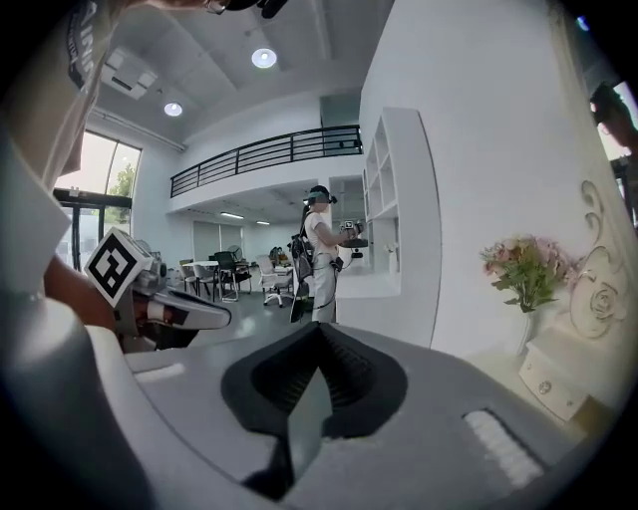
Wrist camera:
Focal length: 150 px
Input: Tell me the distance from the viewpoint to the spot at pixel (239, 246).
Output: That's 4.997 metres.
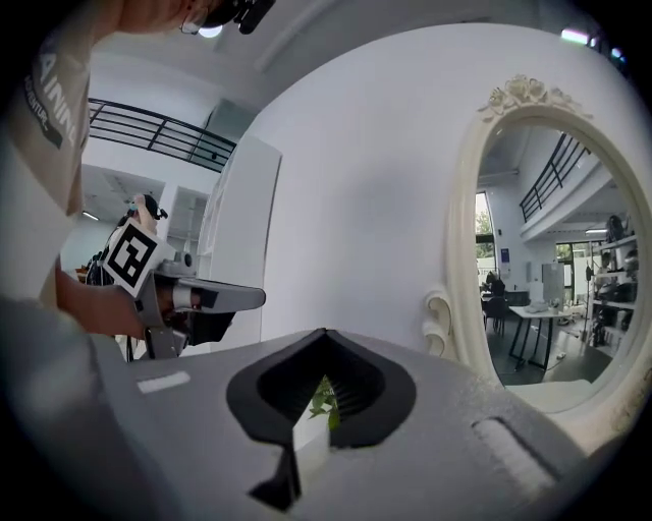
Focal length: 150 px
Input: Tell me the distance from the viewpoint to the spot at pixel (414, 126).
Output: That's 0.310 metres.
